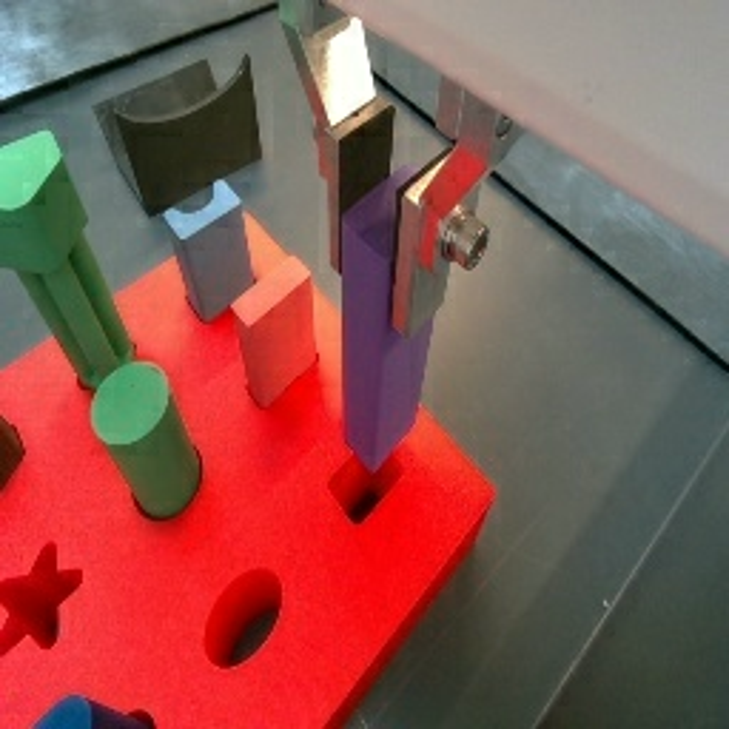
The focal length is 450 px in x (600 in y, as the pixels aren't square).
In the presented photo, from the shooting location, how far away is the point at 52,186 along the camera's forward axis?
0.181m

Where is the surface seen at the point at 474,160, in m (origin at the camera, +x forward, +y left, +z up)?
(0.097, -0.026, 0.034)

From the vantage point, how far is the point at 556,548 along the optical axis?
10.36 inches

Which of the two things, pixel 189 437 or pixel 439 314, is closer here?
pixel 189 437

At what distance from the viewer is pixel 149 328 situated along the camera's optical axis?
274mm

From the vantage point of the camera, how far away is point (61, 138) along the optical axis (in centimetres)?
46.1

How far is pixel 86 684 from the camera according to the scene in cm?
18.3

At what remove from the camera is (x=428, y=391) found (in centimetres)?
31.5

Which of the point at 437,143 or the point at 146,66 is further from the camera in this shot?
the point at 146,66

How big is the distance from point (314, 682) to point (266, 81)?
0.492 m

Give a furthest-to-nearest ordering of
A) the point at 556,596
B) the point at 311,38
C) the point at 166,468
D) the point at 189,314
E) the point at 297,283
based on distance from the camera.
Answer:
the point at 189,314 → the point at 556,596 → the point at 297,283 → the point at 166,468 → the point at 311,38

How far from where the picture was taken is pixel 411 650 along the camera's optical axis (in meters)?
0.236

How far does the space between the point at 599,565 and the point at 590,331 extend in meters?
0.142

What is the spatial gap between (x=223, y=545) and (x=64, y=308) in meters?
0.112

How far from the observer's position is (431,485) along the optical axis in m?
0.228

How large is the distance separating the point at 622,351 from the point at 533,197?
0.138m

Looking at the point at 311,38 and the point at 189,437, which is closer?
the point at 311,38

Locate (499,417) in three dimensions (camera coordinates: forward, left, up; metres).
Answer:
(0.306, -0.099, -0.025)

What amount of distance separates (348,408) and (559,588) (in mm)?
154

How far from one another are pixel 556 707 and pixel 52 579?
0.814 feet

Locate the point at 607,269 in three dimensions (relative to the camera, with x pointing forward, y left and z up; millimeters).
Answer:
(375, -213, 63)

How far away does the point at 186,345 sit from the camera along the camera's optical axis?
268mm

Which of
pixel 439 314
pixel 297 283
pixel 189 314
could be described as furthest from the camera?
pixel 439 314
